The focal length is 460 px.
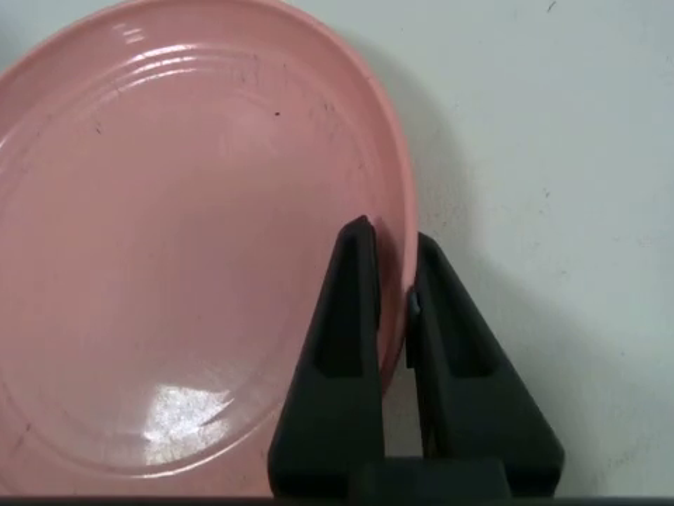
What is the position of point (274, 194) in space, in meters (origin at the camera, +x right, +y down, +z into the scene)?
(-0.022, -0.020, 0.158)

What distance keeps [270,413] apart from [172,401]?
0.034 metres

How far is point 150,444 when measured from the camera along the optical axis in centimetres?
14.3

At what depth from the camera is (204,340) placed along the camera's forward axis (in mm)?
151

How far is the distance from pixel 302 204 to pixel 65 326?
0.306 ft

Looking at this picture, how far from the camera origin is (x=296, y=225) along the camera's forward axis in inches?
6.02

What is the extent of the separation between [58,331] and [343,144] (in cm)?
11.8

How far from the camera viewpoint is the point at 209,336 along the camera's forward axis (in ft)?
0.496

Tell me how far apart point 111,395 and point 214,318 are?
0.040 m

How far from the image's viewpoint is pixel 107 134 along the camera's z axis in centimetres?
17.9

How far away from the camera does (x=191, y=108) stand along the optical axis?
17.3cm

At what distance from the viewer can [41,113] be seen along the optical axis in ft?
0.594

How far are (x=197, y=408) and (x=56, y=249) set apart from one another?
8.3 centimetres

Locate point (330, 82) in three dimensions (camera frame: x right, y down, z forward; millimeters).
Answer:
(-2, -55, 149)

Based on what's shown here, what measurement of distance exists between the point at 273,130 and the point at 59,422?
0.119m

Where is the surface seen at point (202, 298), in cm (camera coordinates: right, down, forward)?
(-4.5, 1.5, 15.6)

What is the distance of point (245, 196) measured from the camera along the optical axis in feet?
0.532

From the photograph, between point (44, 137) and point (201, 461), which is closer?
point (201, 461)

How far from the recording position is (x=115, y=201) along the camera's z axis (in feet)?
0.571
